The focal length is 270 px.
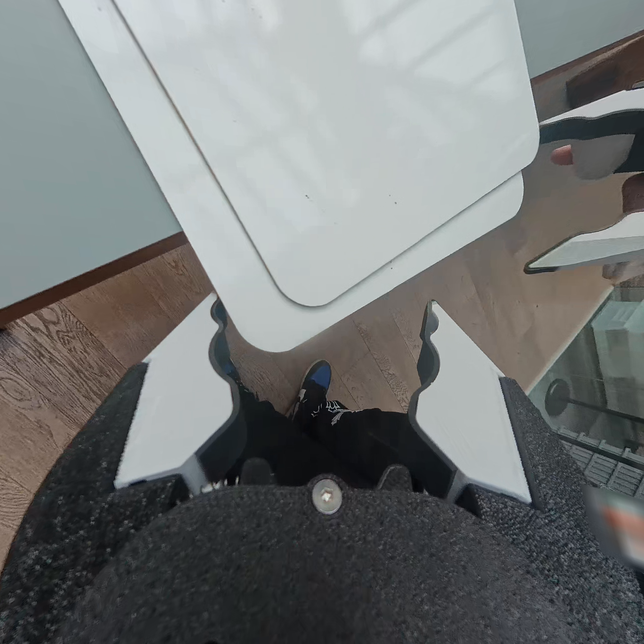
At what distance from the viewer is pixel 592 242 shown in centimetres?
15.2

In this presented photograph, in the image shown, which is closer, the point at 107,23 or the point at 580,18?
the point at 107,23

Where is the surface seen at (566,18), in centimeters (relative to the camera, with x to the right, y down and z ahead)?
(18.9, -23.4, 20.8)

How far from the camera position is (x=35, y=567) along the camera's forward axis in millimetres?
45

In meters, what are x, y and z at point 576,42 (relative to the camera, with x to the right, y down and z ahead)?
(0.205, -0.225, 0.218)

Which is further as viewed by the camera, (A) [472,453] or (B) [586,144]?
(B) [586,144]

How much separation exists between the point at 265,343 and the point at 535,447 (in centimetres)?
10.0

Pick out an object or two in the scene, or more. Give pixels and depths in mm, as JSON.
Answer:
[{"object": "bright metal screw", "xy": [326, 495], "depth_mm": 53}, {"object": "white mat", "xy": [331, 139], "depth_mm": 129}]

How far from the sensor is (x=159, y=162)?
0.342 ft

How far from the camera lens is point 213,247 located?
0.374ft

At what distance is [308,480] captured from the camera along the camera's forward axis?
41.1cm

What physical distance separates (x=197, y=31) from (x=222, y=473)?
15.8cm

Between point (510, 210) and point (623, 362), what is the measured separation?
8.504ft

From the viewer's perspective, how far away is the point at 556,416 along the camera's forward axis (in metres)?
1.79

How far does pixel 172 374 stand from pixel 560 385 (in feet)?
7.69

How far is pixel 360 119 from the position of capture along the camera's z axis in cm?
13.3

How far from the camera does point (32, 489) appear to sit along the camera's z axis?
66.8 cm
